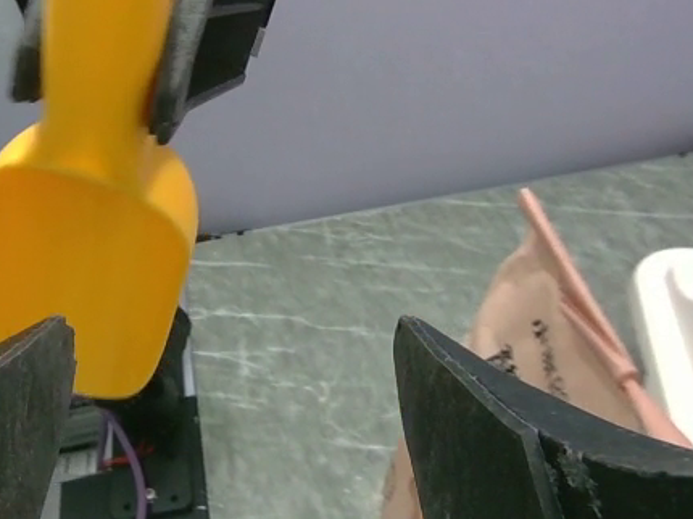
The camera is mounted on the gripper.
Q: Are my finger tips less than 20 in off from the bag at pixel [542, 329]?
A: yes
